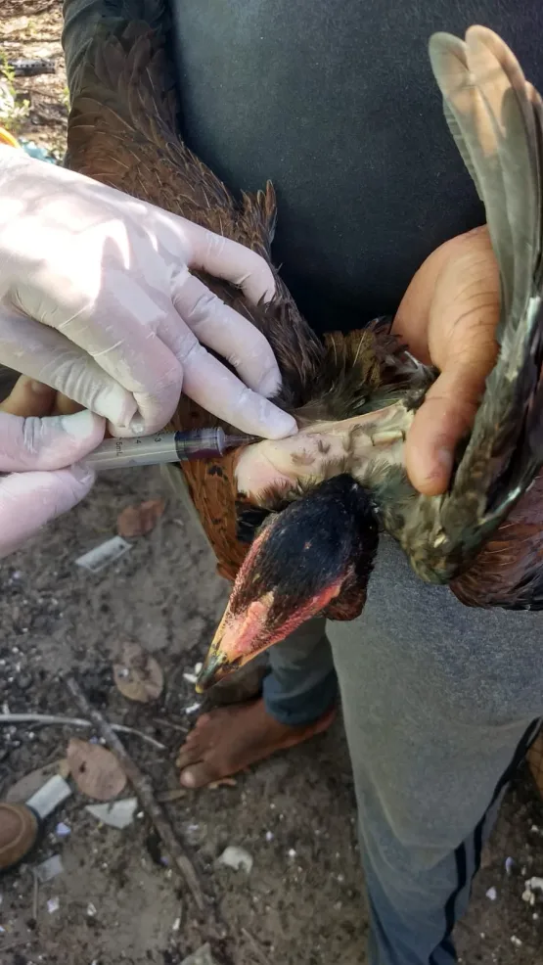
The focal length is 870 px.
A string stretched from the syringe at (x=163, y=448) to point (x=518, y=134) would measure 0.188 meters.
A string stretched from point (x=520, y=131) to point (x=497, y=123) would measure 0.008 meters.
The syringe lies at roughly 0.369 meters from the camera.
In this image, the depth of point (x=419, y=128) is roughly 0.328 meters.
Looking through the camera, point (x=497, y=123) is about 0.251 meters away.
Point (x=518, y=134) lies at roughly 0.248 meters from the camera.
Point (x=520, y=131) sits 0.247 meters from the camera.
